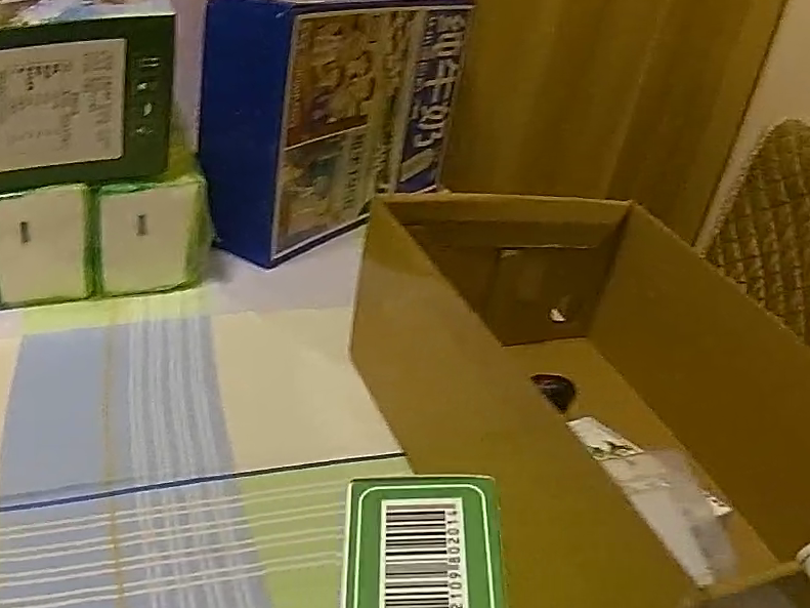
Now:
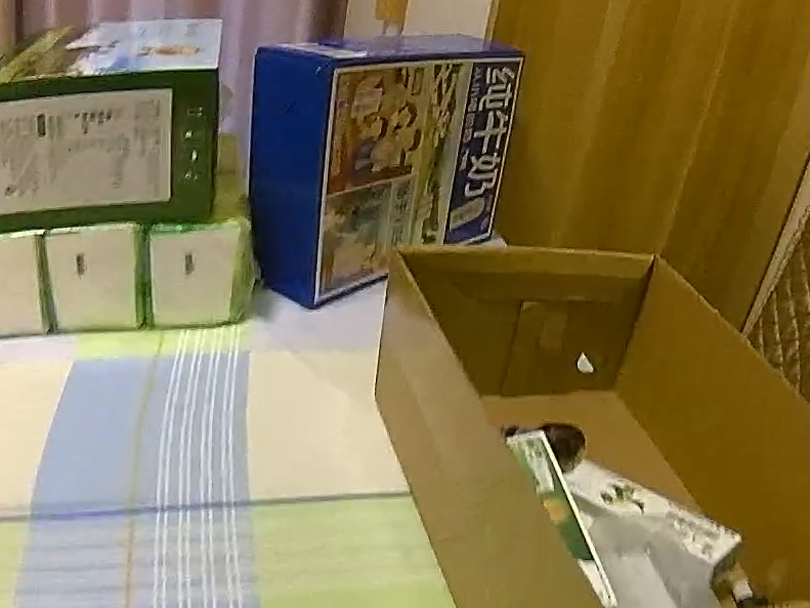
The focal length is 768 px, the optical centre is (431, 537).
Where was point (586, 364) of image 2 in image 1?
[558, 313]
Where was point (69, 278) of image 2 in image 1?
[12, 248]
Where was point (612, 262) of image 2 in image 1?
[589, 209]
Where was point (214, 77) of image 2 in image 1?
[170, 24]
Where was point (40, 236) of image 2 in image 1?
out of view
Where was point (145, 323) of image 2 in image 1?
[95, 292]
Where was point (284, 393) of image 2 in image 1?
[253, 356]
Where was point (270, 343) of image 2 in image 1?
[232, 306]
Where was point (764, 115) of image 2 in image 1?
[705, 61]
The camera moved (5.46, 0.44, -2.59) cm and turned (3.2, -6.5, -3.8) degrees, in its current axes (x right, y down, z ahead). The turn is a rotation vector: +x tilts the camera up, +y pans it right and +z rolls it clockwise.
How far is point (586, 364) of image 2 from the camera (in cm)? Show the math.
Same point in image 1: (558, 313)
Lens distortion: too large to triangulate
Depth by eye ≈ 61.5 cm
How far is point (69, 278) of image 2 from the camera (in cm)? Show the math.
Same point in image 1: (12, 248)
Lens distortion: too large to triangulate
Depth by eye ≈ 55.4 cm
